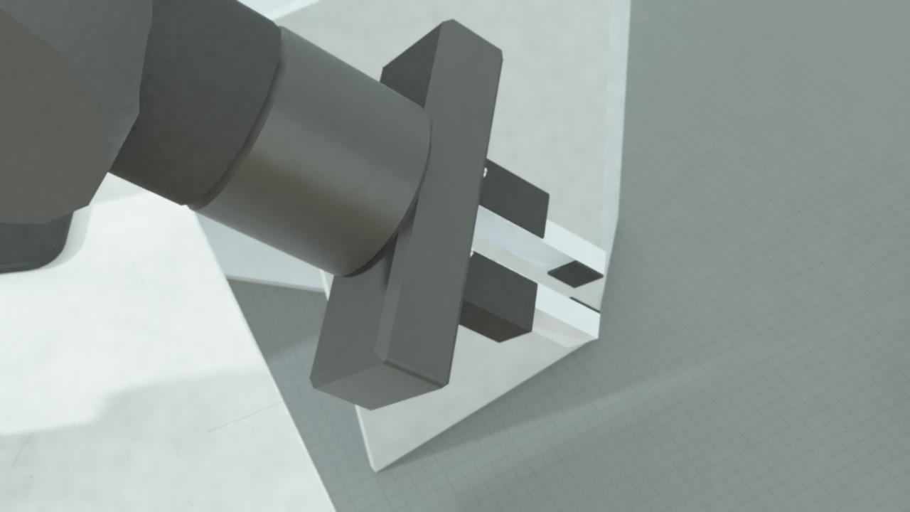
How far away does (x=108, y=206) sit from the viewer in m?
0.85

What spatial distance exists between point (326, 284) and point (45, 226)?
0.46 meters

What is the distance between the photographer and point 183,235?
2.698 ft

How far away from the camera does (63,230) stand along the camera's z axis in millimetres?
824

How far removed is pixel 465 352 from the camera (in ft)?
4.95

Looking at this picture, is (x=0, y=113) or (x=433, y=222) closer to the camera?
(x=0, y=113)

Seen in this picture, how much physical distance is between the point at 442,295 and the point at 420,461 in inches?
49.93

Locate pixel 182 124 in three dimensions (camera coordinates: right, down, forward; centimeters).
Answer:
(-8.1, -3.9, 30.5)

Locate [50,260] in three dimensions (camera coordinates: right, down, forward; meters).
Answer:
(-0.321, 0.004, 0.809)

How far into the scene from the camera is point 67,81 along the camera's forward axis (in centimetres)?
26.3

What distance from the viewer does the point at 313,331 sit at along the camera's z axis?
1769 mm

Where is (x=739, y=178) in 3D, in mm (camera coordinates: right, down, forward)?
(541, -148, 1943)

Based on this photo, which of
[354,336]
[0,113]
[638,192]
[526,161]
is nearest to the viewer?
[0,113]

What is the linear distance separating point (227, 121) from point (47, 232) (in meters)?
0.58

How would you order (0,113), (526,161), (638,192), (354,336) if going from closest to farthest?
1. (0,113)
2. (354,336)
3. (526,161)
4. (638,192)

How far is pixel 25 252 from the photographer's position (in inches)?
31.86

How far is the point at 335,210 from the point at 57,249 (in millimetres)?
554

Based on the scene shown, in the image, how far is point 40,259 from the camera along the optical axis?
804mm

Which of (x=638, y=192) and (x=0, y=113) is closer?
(x=0, y=113)

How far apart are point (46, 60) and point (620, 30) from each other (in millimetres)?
1266

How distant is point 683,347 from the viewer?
1685 mm

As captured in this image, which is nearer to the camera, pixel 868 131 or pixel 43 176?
pixel 43 176

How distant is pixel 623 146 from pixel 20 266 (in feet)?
4.65
